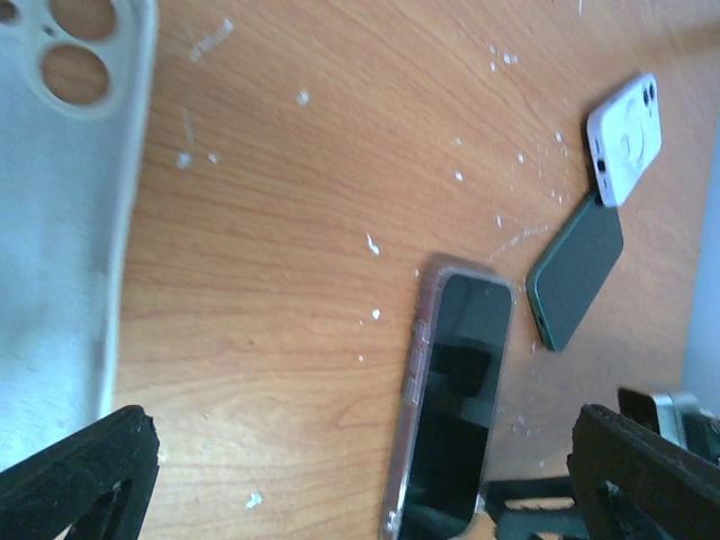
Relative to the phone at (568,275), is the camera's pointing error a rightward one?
No.

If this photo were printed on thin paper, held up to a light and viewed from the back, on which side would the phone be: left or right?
Left.

